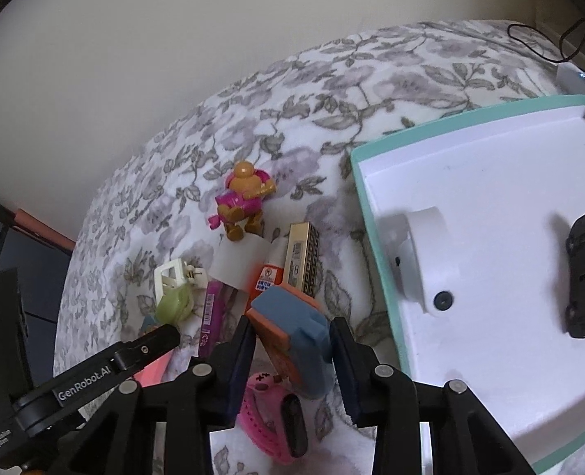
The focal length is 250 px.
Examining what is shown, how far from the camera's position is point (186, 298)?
0.181 metres

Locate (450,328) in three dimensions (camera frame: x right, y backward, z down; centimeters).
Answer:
(9.2, -11.9, 5.1)

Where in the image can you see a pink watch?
(276, 423)

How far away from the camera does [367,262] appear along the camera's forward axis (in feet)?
0.539

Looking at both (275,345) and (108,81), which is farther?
(108,81)

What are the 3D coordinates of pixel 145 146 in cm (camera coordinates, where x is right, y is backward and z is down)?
(-37.3, -54.1, -24.1)

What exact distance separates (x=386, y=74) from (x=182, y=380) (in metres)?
0.327

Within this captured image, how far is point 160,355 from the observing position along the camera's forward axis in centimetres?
14.2

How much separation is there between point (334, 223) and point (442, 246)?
0.323ft

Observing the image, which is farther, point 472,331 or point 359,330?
point 359,330

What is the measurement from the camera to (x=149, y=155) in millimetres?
484

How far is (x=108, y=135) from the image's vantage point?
0.535 metres

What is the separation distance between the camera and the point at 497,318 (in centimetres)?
10.6

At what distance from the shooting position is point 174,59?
0.380 meters

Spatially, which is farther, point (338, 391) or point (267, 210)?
point (267, 210)

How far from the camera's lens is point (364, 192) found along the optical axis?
0.160 meters

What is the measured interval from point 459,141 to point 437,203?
61mm

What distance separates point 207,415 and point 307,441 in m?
0.108

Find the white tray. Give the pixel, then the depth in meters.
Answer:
(490, 377), 0.093 meters
